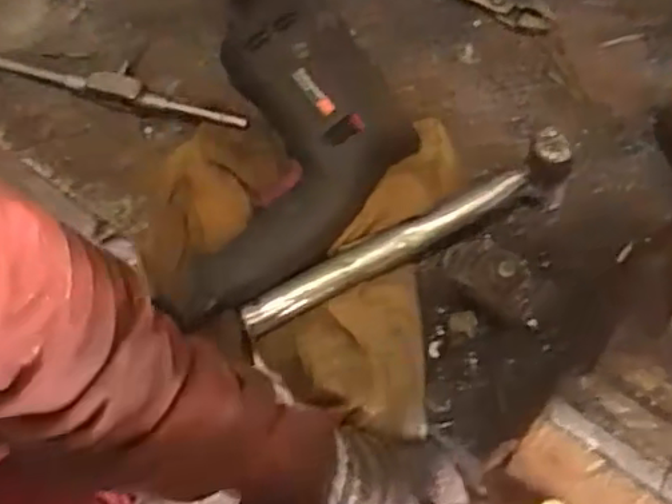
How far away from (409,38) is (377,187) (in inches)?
6.27

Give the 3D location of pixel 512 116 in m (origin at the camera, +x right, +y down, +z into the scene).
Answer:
(0.136, -0.104, 0.565)

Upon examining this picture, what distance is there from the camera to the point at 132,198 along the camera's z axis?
531mm

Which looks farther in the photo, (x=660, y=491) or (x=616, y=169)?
(x=616, y=169)

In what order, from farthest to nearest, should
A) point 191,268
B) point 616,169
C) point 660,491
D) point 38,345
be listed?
1. point 616,169
2. point 191,268
3. point 38,345
4. point 660,491

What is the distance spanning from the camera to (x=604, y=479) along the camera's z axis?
283 millimetres

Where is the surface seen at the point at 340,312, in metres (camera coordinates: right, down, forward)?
(0.003, 0.038, 0.492)

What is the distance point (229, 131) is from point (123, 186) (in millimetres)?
84

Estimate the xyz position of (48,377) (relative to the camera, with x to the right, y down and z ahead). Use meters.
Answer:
(-0.138, 0.060, 0.371)

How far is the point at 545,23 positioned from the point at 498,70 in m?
0.056

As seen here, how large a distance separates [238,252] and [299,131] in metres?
0.088

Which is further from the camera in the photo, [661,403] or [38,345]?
[38,345]

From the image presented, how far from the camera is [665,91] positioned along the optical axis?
0.563 metres

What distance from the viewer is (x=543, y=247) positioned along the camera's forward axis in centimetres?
53.6

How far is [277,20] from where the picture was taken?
0.511 meters

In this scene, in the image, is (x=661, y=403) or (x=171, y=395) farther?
(x=171, y=395)

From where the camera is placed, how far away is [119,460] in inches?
16.26

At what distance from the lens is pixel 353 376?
1.534 feet

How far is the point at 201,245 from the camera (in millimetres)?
500

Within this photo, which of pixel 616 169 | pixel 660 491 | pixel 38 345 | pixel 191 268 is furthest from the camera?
pixel 616 169

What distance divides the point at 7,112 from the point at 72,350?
0.266 m

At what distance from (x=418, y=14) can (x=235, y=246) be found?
0.817 ft

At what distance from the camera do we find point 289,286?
49.0cm
